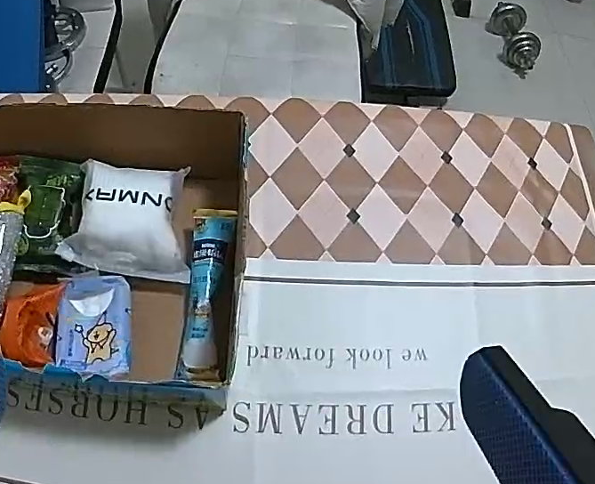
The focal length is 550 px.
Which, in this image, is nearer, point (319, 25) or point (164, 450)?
point (164, 450)

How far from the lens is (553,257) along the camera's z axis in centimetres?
58.6

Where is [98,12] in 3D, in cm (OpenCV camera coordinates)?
(-44.0, -51.1, 109.2)

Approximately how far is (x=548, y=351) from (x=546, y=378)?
0.03 meters

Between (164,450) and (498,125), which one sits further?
(498,125)

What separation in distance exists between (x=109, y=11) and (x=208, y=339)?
0.93 metres

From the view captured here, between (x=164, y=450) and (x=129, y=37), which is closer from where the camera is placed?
(x=164, y=450)

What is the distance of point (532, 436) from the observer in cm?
9.0

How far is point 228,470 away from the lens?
0.46 meters

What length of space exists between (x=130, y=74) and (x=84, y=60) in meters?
0.22

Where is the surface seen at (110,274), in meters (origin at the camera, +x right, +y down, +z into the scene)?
(-0.174, 0.032, 0.495)

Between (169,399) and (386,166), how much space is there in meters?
0.34

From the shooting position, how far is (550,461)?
0.274ft

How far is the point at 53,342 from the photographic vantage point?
0.46 m

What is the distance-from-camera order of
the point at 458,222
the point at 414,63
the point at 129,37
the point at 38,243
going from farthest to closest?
the point at 414,63 → the point at 129,37 → the point at 458,222 → the point at 38,243

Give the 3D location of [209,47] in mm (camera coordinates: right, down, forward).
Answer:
(-176, -397, 1064)

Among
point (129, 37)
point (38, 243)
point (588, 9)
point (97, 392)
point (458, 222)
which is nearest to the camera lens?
point (97, 392)

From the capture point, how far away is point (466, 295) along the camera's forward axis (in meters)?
0.56

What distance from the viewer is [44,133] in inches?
19.85

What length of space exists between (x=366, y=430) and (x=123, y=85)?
3.384ft

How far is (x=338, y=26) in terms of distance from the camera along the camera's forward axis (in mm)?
1128

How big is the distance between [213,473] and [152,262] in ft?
0.66

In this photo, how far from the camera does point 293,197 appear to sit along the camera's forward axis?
1.915ft
